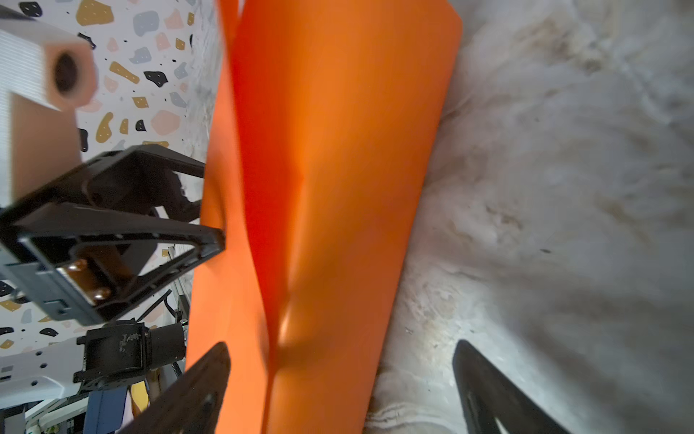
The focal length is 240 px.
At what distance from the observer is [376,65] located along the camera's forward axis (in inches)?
3.49

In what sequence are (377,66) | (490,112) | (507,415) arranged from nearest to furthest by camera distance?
(507,415), (377,66), (490,112)

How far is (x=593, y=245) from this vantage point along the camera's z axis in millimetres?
87

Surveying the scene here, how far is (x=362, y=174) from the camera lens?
9.7 cm

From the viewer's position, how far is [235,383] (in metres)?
0.116

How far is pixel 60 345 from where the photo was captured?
33.8cm

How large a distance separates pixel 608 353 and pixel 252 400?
5.33 inches

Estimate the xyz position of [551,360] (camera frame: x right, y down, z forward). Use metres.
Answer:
(0.082, 0.053, 0.095)

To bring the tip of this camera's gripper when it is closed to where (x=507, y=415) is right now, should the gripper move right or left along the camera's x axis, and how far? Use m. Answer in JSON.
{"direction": "right", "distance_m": 0.045}

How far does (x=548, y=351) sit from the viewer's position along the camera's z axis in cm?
9.5

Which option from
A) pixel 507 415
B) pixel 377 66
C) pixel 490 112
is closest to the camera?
pixel 507 415

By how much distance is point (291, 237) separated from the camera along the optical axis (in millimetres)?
91

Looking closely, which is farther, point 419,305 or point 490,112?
point 419,305

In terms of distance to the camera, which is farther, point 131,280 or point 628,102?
point 131,280

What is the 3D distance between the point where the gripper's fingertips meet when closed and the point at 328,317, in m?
0.015

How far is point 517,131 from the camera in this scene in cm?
10.5

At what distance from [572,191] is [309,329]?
4.46 inches

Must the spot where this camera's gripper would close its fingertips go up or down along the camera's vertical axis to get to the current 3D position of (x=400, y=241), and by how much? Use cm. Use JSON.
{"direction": "up", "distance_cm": 3.8}

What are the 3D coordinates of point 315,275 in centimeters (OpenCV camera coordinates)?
(-1.0, 2.2, 9.6)

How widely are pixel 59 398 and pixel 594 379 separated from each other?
0.557 meters

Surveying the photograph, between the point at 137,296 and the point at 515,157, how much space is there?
0.208m

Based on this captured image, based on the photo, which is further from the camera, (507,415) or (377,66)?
(377,66)

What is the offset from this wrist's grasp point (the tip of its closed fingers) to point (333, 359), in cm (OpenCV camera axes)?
(-0.5, 1.1, 1.7)

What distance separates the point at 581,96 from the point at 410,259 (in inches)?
3.76

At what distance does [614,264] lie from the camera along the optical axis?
8.4 cm

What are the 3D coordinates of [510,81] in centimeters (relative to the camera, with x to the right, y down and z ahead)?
(7.4, -5.5, 10.7)

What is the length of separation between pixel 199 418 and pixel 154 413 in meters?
0.023
